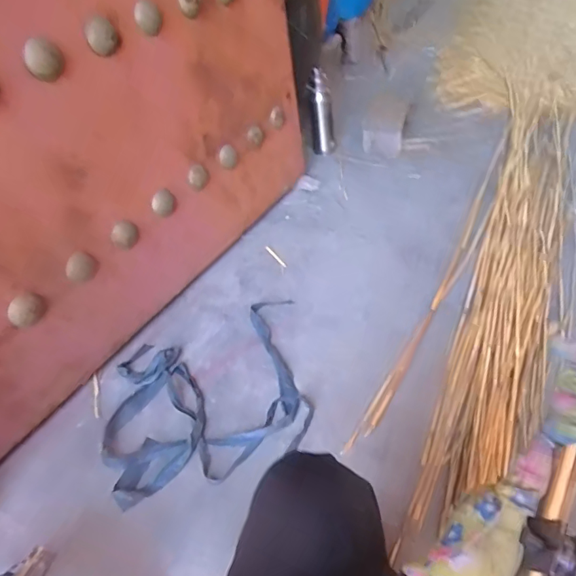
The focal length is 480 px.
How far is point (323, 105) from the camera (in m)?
1.672
